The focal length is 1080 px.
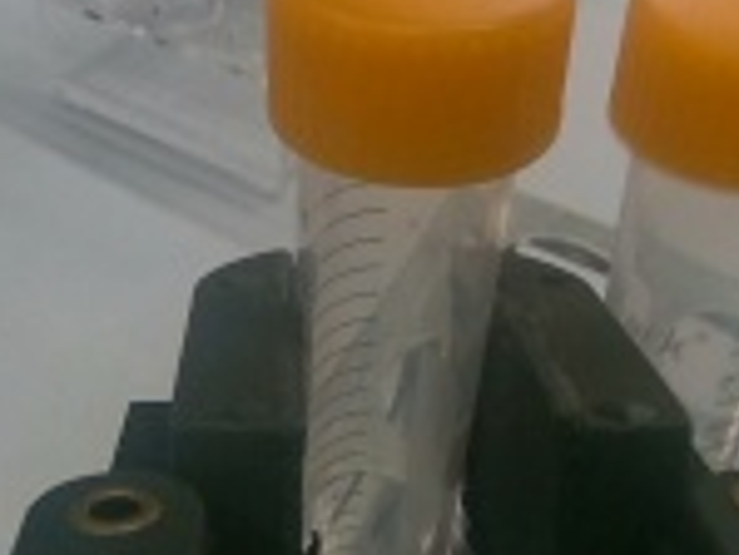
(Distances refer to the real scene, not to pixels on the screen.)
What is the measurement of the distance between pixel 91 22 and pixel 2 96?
0.041m

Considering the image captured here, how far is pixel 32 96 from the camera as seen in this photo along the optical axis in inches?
11.81

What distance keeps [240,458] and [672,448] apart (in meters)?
0.030

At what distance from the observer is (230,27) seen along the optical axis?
0.836 feet

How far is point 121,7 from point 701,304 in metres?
0.209

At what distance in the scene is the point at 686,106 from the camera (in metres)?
0.082

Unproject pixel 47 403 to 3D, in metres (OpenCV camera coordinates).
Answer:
(-0.067, 0.026, 0.218)

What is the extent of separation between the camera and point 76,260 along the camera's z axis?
9.88 inches

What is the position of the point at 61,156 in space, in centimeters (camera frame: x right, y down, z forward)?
(-8.1, -3.2, 28.1)

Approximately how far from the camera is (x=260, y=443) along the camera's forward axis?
7.2 centimetres

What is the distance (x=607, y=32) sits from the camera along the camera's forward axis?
0.336m

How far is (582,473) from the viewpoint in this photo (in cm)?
7.4

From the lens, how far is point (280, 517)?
0.073m
